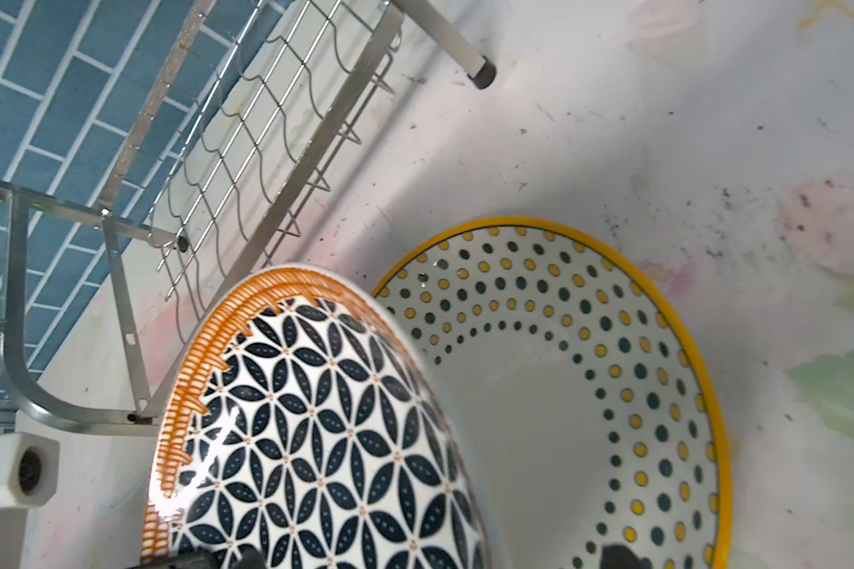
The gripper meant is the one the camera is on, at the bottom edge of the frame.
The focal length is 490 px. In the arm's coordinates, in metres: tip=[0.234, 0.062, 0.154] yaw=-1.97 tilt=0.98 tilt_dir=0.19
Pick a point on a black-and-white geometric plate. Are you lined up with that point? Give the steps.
Black-and-white geometric plate: pixel (338, 477)
Where the gripper would land if it went straight down: (649, 509)
Offset right in the image ~ -0.100 m
Offset up in the image ~ 0.010 m
Image right, in the arm's axes = (cos(yaw), sin(yaw)) = (cos(-1.97), sin(-1.97)) = (-0.389, -0.921)
Image up, in the arm's axes = (-sin(yaw), cos(yaw)) = (0.921, -0.389)
Move = offset right * image right + offset up * image up = -0.100 * (-0.389, -0.921) + 0.010 * (0.921, -0.389) = (0.048, 0.088) m
New position = tip + move = (0.234, 0.062) + (0.048, 0.088) = (0.282, 0.150) m
Length of the move = sqrt(0.048**2 + 0.088**2) = 0.100 m
Lined up (within 0.02 m)? 0.100 >= 0.02, so no
